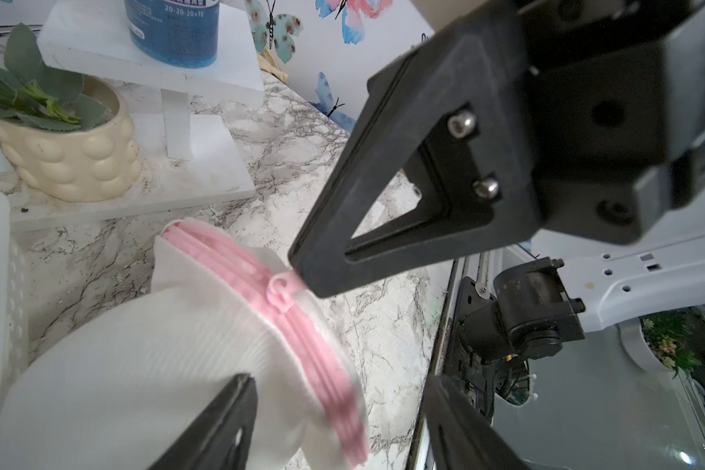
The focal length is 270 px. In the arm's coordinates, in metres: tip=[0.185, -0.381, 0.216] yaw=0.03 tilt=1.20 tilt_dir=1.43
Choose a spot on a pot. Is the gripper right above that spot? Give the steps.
Pot: pixel (72, 157)
Spot straight below the gripper: (339, 387)
Error right in the image ≈ -0.200 m
Error up in the image ≈ 0.176 m
Image right, in the arm's axes = (cos(yaw), sin(yaw)) = (cos(0.03), sin(0.03)) = (1.000, 0.030)
Image up, in the arm's axes = (-sin(yaw), cos(yaw)) = (-0.030, 1.000)
Move = error right × image right + error up × image up = -0.200 × (1.000, 0.030) + 0.176 × (-0.030, 1.000) = (-0.205, 0.170) m
New position = tip + move = (0.185, -0.381) + (-0.205, 0.170) = (-0.020, -0.211) m
Distance to move = √((-0.205)² + 0.170²) = 0.266 m
Lined up (within 0.02 m)? 0.266 ≥ 0.02, so no
